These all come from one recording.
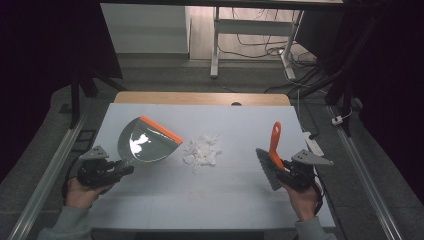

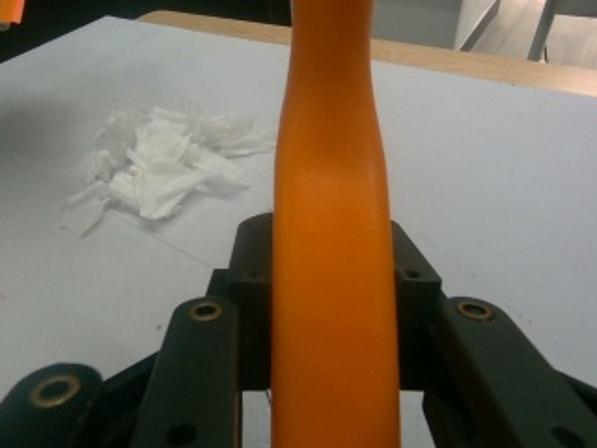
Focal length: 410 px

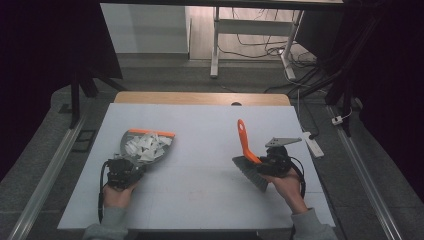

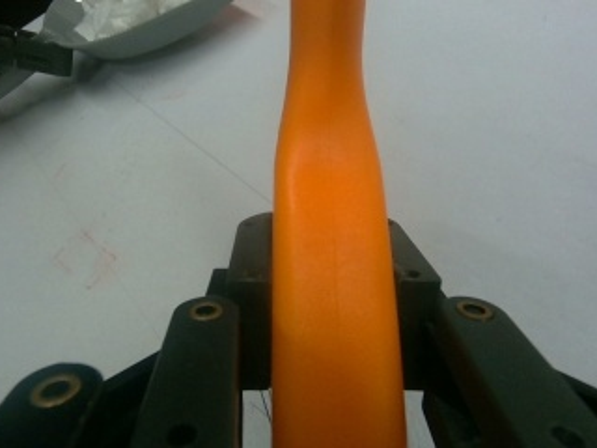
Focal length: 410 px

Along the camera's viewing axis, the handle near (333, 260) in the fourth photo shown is 7.6 cm out.
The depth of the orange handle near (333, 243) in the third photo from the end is 7.6 cm.
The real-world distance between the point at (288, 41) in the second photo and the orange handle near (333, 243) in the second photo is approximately 51.9 cm.
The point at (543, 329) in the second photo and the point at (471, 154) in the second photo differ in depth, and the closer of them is the point at (543, 329) in the second photo.
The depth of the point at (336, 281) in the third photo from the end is 7.4 cm.
